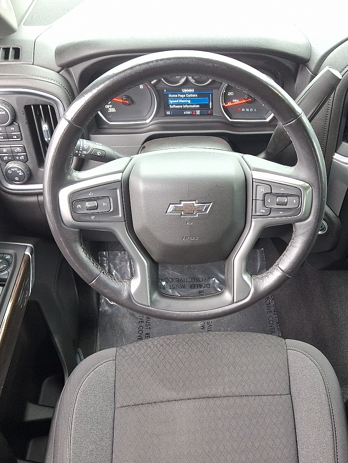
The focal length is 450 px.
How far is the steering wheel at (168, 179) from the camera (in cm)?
63.2
